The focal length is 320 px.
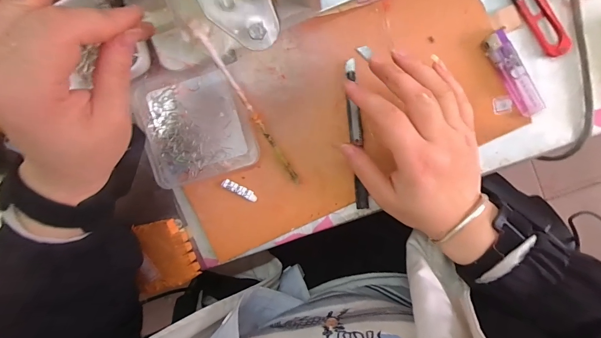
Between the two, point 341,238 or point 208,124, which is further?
point 341,238

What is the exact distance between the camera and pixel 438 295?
0.241 m

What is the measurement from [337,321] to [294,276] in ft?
0.439

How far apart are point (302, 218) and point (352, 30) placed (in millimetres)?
183

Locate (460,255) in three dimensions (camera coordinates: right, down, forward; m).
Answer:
(0.136, 0.073, 0.273)

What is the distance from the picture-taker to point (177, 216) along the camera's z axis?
333 mm

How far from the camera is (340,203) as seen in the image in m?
0.310

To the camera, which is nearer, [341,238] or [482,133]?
[482,133]

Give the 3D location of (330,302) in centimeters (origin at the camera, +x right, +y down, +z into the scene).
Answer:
(2.9, 13.1, 31.5)

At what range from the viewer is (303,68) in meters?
0.302

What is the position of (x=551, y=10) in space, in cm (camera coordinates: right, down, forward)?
(21.3, -13.5, 27.2)

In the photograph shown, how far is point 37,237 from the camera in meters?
0.224

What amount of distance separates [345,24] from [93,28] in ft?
0.675

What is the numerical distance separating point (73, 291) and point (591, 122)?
44.9 cm

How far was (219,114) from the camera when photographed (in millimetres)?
310

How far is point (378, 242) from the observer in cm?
43.6

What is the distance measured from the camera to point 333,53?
297mm

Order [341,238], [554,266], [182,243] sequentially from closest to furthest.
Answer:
[554,266]
[182,243]
[341,238]

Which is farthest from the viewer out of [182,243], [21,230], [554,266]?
[182,243]

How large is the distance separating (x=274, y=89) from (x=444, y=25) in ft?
0.531

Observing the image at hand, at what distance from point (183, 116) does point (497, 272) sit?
31.0 cm

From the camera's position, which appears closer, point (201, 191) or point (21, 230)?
point (21, 230)

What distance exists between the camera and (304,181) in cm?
30.9
